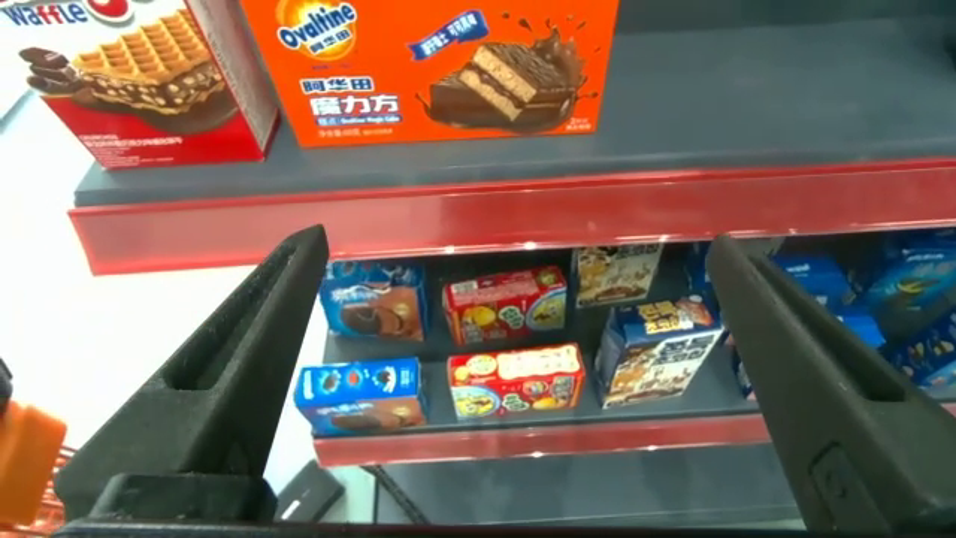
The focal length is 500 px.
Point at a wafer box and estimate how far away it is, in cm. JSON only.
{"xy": [141, 67], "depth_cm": 23.2}
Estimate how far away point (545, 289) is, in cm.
59.0
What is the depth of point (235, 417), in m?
0.08
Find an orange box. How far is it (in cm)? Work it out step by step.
Position in the image: (453, 69)
Edges: (271, 73), (605, 73)
Span in the image = 605 − 271 = 334 px
Physical span ≈ 17.0 cm
Depth = focal length × physical span ÷ span in the image = 500 × 17.0 ÷ 334 = 25.4 cm
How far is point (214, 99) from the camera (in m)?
0.25
